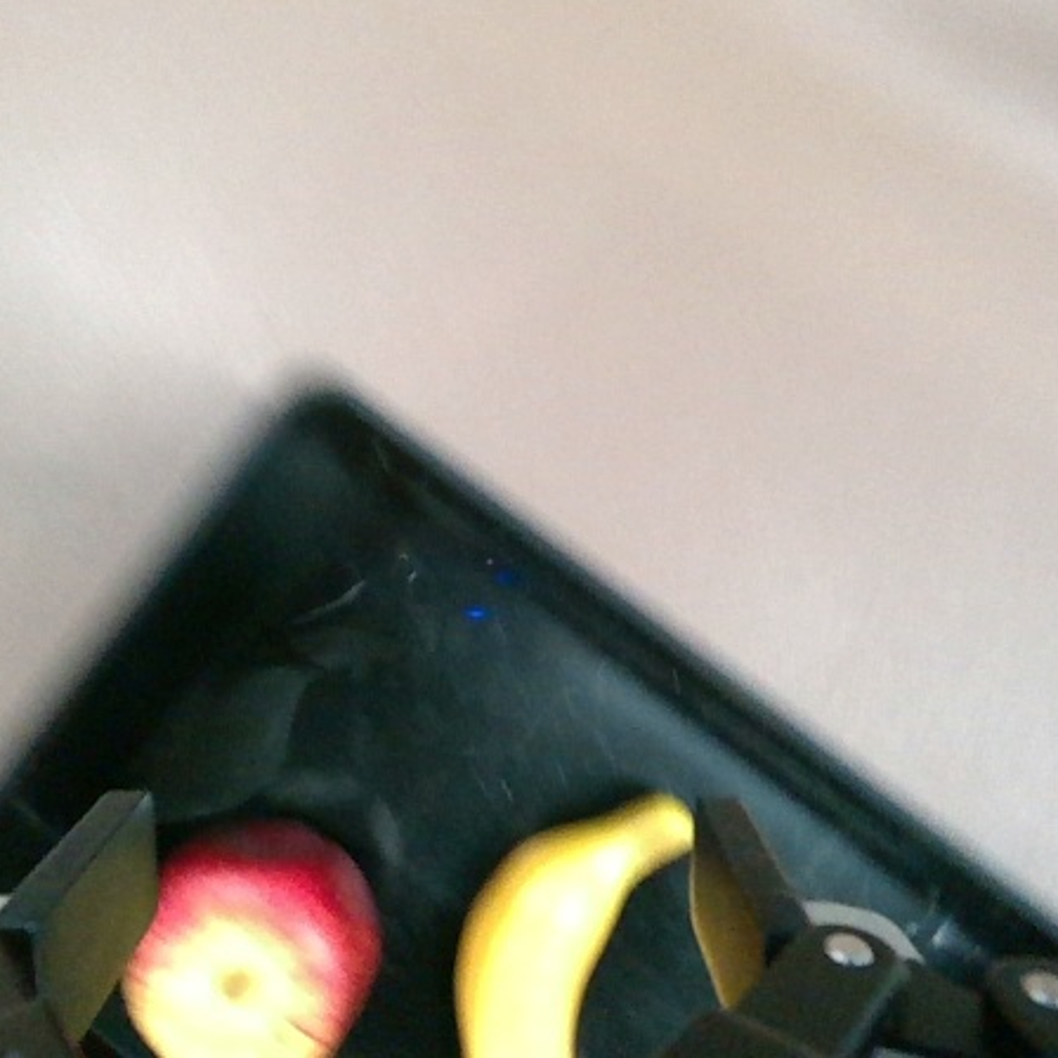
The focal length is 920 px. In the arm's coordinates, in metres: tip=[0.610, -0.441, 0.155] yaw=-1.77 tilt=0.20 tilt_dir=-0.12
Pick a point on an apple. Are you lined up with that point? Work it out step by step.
Apple: pixel (251, 971)
Where the gripper would land: (461, 729)
Gap right in the picture ≈ -0.057 m
Gap up in the picture ≈ -0.057 m
Picture right, in the arm's axes = (cos(yaw), sin(yaw)) = (cos(-1.77), sin(-1.77)) = (-0.198, -0.980)
Picture up, in the arm's axes = (-sin(yaw), cos(yaw)) = (0.980, -0.198)
Move = gap right × picture right + gap up × picture up = -0.057 × (-0.198, -0.980) + (-0.057) × (0.980, -0.198) = (-0.045, 0.067) m
New position = tip + move = (0.610, -0.441) + (-0.045, 0.067) = (0.565, -0.374) m
Distance to move = √((-0.045)² + 0.067²) = 0.081 m
Lined up (within 0.02 m)? 0.081 ≥ 0.02, so no
